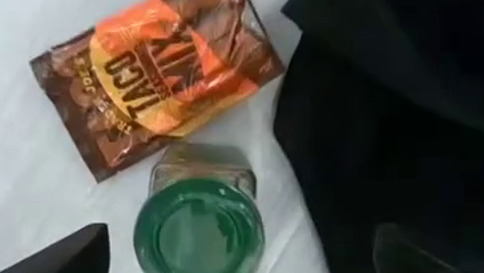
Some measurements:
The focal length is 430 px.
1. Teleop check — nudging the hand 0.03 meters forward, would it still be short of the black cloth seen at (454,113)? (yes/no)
Yes.
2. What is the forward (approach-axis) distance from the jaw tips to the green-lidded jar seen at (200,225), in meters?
0.035 meters.
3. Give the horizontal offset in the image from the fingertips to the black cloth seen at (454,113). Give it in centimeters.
Right by 8.4 centimeters.
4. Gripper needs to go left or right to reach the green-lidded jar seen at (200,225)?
Left.
